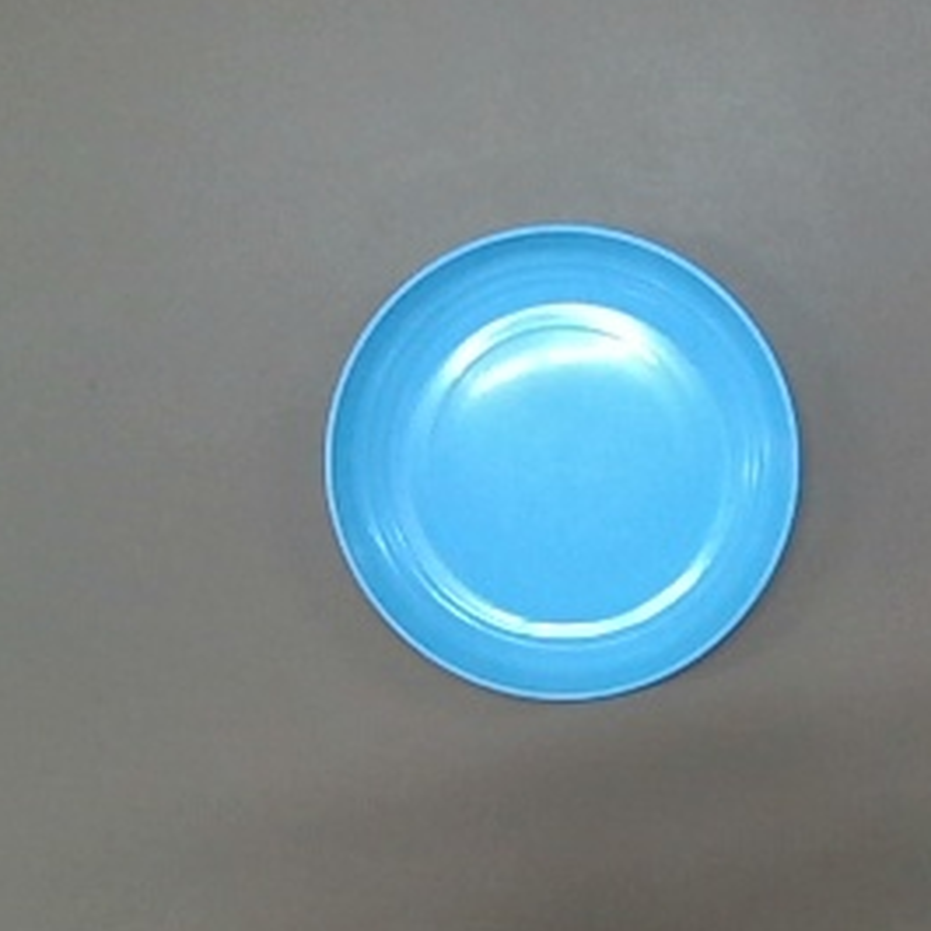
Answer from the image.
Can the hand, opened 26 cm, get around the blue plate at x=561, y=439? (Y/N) Y.
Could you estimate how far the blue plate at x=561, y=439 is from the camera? 582 mm, roughly.
